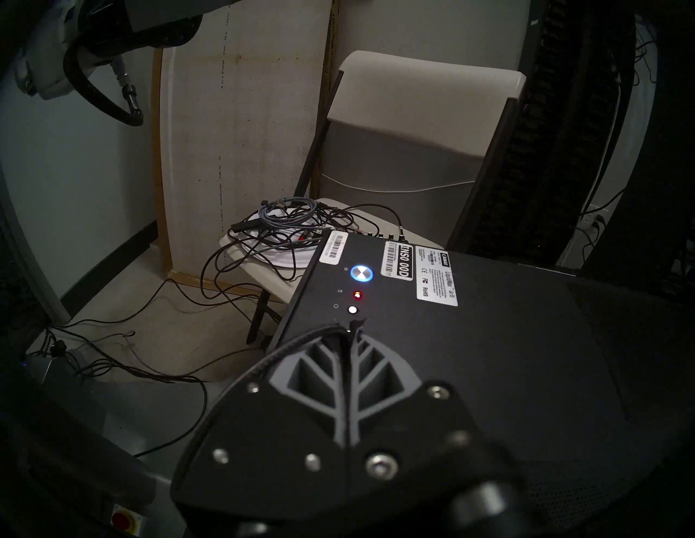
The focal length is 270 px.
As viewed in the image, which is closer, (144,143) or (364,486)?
(364,486)

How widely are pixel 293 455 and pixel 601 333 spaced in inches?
9.70

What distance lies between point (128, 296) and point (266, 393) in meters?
1.245

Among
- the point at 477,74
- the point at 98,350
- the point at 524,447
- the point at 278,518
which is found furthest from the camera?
the point at 98,350

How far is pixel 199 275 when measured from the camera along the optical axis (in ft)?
3.665

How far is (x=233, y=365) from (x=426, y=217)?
0.906 metres

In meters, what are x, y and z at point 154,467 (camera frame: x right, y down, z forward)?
(-0.457, 0.495, 0.505)

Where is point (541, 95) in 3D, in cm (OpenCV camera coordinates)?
(57.2, -48.3, 64.2)

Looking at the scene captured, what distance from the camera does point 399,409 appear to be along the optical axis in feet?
0.223

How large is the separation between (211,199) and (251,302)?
0.425 metres

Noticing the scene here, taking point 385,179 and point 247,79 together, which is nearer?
point 247,79

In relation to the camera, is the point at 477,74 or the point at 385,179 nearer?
the point at 477,74

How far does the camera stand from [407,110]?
2.078 feet

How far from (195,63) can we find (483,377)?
1.119m

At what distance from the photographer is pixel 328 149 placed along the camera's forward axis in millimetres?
986

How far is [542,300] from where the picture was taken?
19.8cm

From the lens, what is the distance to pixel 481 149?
0.535 m

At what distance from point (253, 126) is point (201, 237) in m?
0.499

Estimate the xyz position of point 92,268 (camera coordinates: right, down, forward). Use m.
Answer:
(-1.036, 0.026, 0.926)

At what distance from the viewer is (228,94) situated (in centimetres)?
79.4

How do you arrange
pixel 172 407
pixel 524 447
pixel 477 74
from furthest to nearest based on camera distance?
pixel 172 407 → pixel 477 74 → pixel 524 447

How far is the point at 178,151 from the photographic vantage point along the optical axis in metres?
0.900

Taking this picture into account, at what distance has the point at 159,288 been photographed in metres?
1.023
